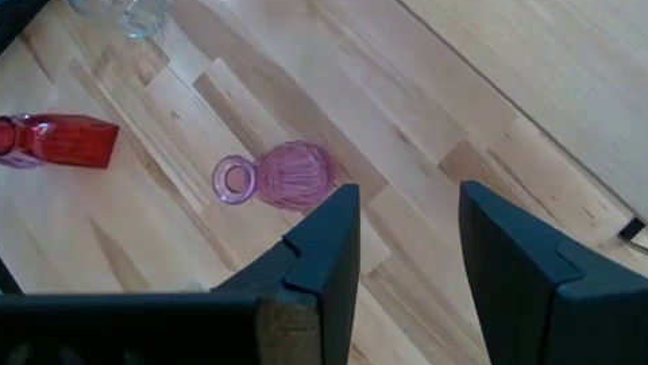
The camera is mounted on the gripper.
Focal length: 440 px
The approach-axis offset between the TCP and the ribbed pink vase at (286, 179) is 227 mm.
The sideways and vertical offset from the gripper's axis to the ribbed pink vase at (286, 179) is 79 mm to the left and 113 mm down.
